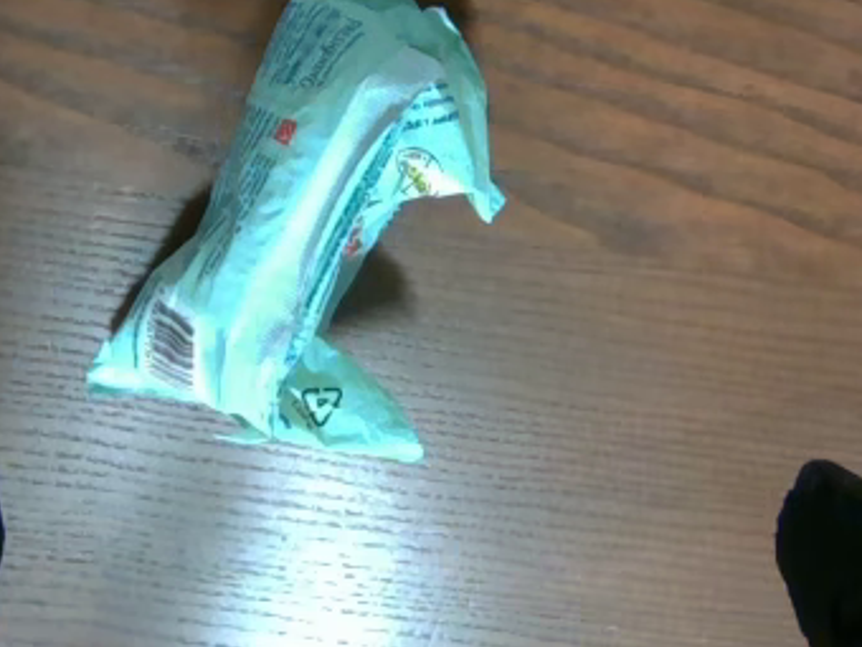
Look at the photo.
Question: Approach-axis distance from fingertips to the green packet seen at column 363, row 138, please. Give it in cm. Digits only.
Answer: 8.7

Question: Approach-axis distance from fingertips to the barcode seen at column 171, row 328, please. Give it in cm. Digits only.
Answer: 8.1

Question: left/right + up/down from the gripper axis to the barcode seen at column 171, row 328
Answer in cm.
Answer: left 4.6, down 3.0

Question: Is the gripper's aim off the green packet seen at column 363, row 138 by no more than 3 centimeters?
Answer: yes

